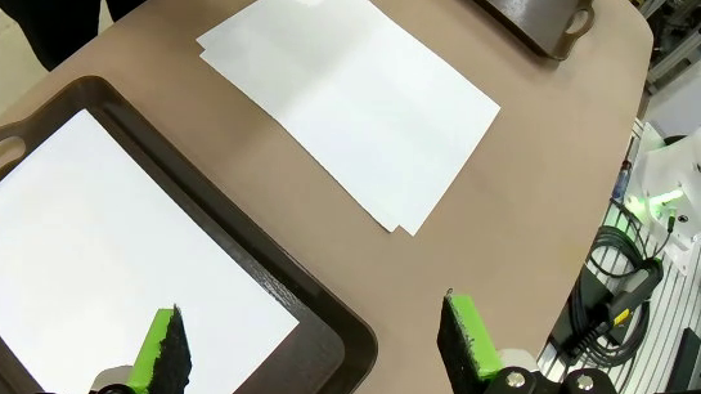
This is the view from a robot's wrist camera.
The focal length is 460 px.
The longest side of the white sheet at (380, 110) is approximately 306 mm.
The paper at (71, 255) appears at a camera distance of 391 mm.
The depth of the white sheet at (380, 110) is 503 mm.
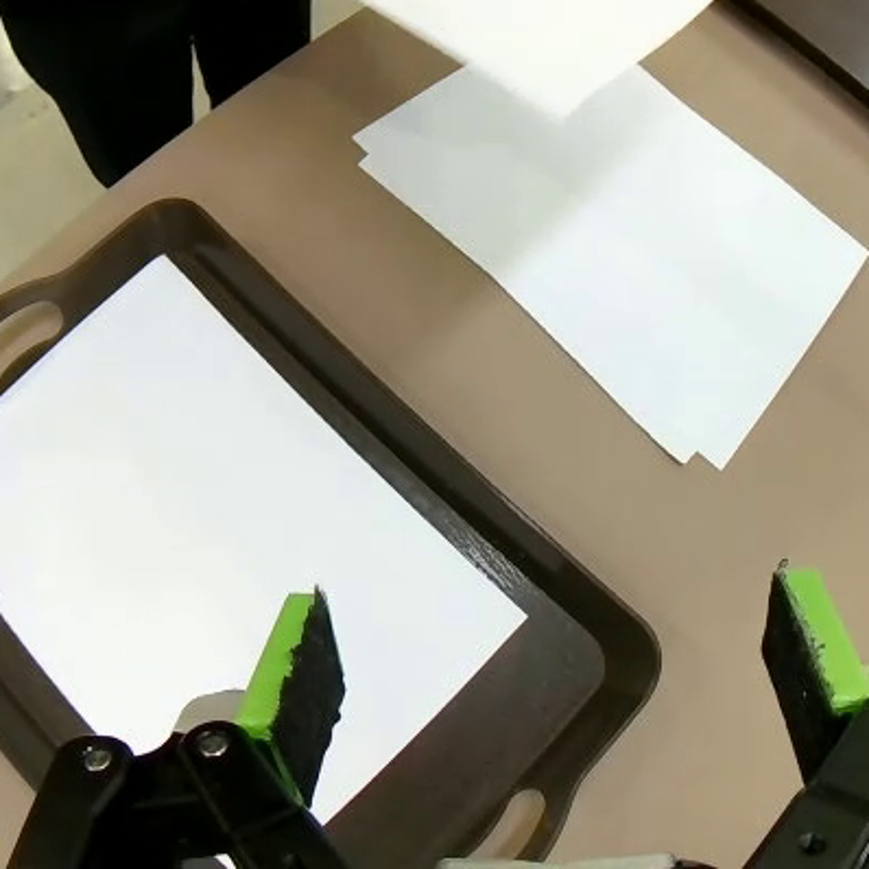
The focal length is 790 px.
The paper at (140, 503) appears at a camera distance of 391 mm.
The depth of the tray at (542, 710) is 392 mm.
